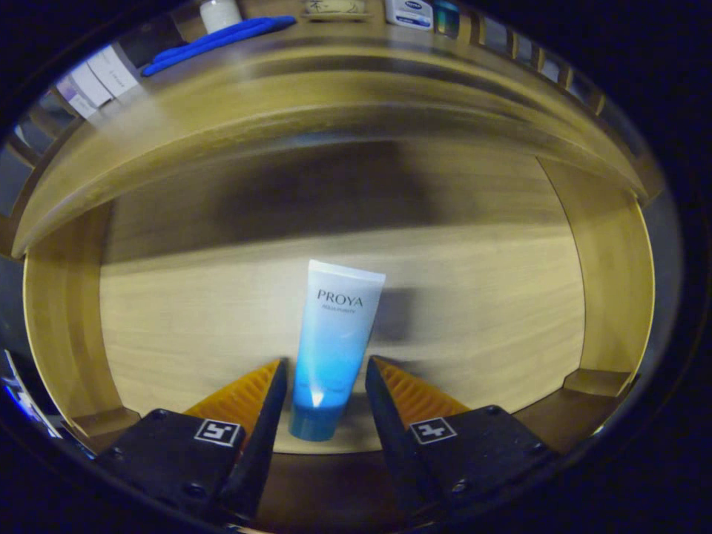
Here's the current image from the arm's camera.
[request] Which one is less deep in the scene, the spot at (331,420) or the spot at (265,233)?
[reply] spot at (331,420)
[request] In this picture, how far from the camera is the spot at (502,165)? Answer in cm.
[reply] 19.0
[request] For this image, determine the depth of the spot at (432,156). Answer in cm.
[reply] 18.1
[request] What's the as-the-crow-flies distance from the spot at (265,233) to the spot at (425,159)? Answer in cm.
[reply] 14.9
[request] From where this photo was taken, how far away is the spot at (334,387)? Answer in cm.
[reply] 10.9
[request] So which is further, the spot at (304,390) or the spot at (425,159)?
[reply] spot at (425,159)
